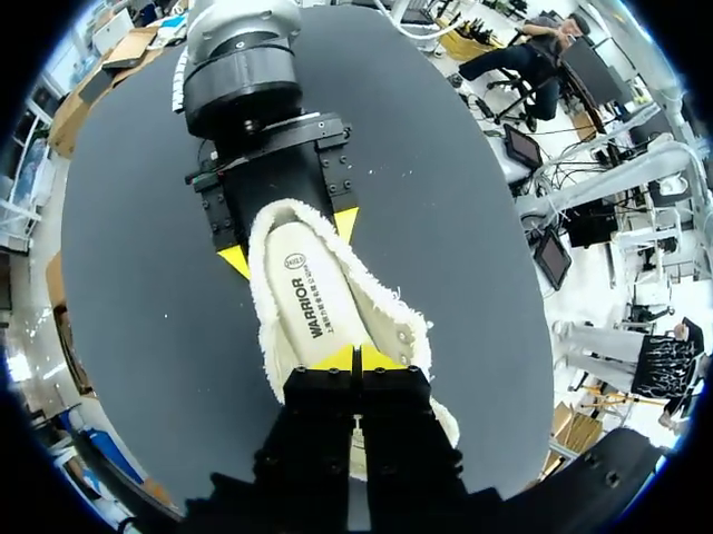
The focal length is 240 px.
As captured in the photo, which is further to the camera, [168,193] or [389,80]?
[389,80]

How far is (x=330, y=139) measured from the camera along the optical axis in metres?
0.15

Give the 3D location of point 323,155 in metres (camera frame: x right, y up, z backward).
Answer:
(-0.026, 0.079, -0.162)

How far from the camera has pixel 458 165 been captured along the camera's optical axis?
252mm

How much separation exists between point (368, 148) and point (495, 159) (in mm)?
186

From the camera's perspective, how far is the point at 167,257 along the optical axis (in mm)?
181

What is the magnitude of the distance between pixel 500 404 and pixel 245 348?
0.33 metres

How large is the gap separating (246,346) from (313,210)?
5.40 inches

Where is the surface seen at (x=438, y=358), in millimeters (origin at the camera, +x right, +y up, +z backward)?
(84, -104, -224)

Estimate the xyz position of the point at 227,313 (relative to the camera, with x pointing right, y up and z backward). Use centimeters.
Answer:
(-12.1, -4.8, -19.0)

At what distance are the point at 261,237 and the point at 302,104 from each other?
17.6cm

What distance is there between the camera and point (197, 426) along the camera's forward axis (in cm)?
16.6

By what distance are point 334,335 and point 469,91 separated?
1.92 m

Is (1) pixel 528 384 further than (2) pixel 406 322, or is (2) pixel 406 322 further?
(1) pixel 528 384

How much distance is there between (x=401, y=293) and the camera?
22.3 centimetres

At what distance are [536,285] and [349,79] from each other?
1.237ft

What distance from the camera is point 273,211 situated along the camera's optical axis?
165mm

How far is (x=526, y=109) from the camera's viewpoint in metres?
1.30

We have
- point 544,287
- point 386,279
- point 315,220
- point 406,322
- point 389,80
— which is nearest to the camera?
point 406,322

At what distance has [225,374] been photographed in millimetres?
182

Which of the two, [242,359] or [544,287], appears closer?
[242,359]

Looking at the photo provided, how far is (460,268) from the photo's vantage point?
23.8 centimetres

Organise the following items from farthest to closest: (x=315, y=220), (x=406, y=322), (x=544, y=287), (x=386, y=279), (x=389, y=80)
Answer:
(x=544, y=287) > (x=389, y=80) > (x=386, y=279) > (x=315, y=220) > (x=406, y=322)
